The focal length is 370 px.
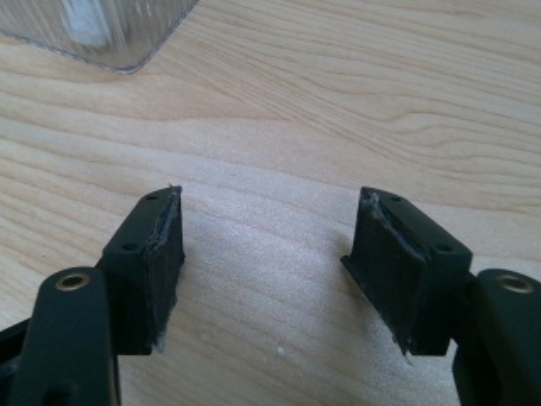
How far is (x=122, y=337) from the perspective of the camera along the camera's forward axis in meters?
0.069

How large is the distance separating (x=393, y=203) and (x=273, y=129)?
0.060m

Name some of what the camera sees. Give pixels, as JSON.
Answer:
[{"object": "clear plastic box", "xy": [76, 29]}]

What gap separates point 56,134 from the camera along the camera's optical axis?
0.125 m

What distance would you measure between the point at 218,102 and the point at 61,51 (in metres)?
0.070

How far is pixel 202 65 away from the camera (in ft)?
0.478

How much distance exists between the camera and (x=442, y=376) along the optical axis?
0.097m

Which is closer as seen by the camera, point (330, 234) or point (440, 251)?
point (440, 251)

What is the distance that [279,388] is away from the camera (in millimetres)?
93

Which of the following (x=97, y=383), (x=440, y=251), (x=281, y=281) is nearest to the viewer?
(x=97, y=383)

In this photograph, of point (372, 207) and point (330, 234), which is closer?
point (372, 207)

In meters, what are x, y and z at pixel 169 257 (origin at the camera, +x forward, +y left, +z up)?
(0.081, 0.023, -0.012)

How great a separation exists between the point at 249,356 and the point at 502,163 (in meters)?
0.106

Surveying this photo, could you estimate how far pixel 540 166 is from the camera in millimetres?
132

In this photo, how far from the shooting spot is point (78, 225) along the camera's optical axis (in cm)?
10.9

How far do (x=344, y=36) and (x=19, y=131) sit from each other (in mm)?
134

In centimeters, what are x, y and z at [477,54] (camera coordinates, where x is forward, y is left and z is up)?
(15.8, -8.5, 6.1)

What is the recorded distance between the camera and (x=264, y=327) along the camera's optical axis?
0.100 meters
